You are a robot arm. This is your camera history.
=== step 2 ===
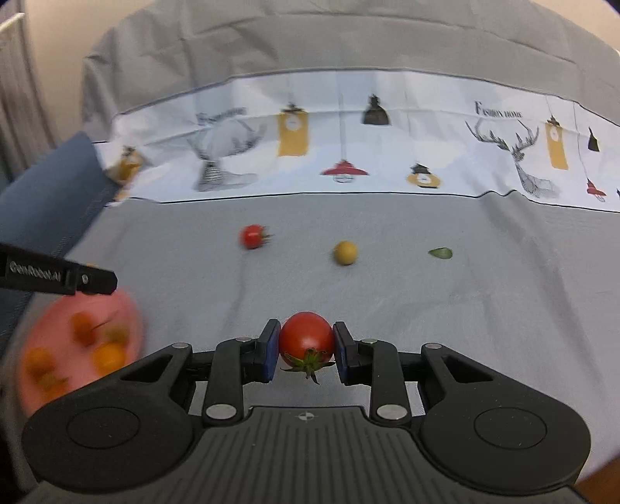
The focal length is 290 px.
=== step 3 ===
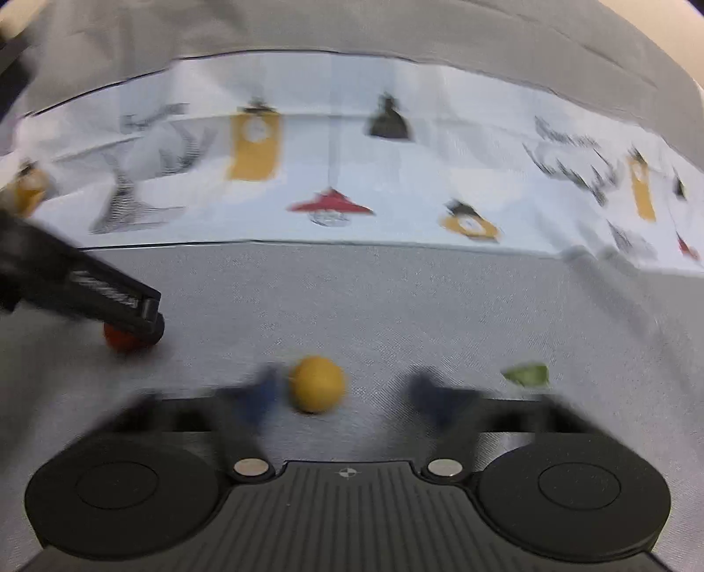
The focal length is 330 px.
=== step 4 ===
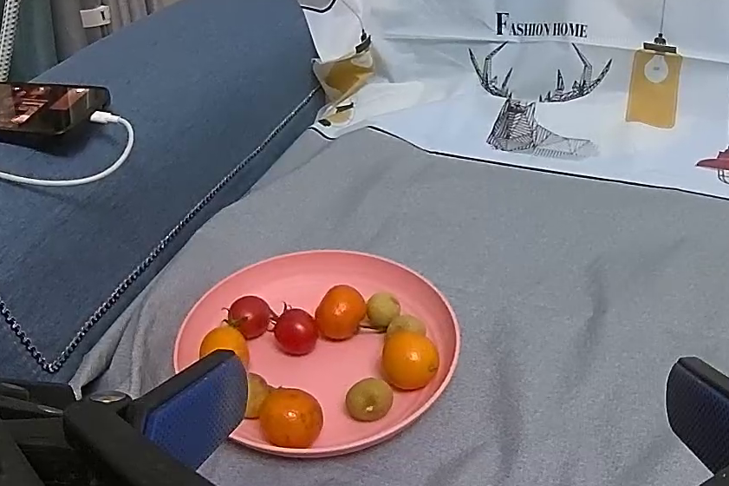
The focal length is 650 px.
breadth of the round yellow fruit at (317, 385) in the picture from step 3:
27mm
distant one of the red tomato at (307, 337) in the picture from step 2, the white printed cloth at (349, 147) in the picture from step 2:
the white printed cloth
